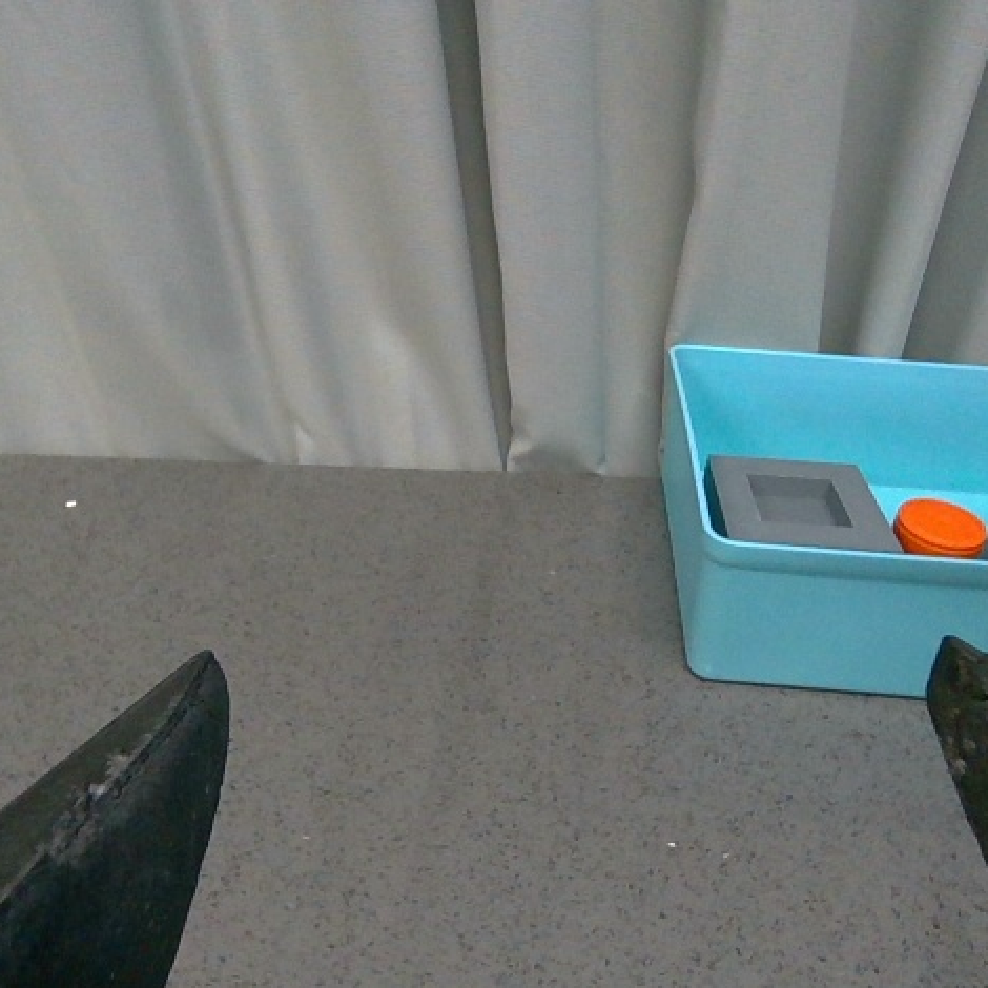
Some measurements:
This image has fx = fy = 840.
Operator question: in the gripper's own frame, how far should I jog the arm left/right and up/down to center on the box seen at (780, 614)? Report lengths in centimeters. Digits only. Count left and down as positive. (-14.1, 19.3)
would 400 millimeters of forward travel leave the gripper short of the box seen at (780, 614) No.
